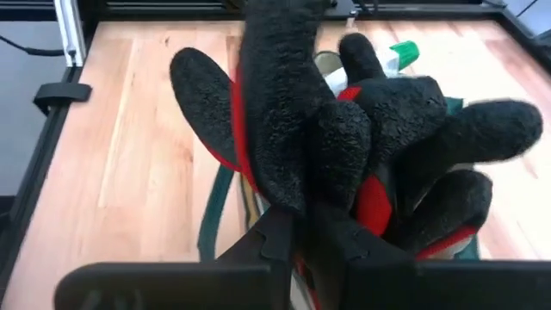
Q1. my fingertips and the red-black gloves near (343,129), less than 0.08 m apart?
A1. Yes.

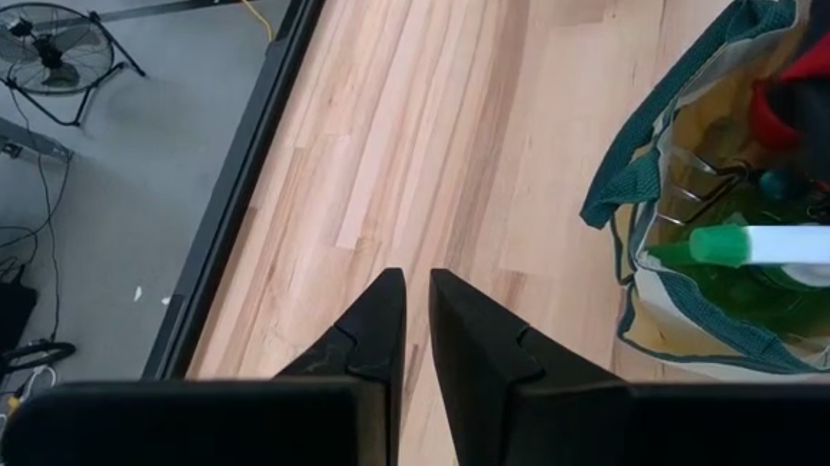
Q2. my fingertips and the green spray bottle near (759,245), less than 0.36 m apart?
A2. Yes.

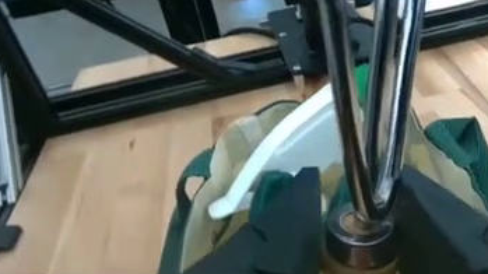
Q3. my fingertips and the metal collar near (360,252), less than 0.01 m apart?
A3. No.

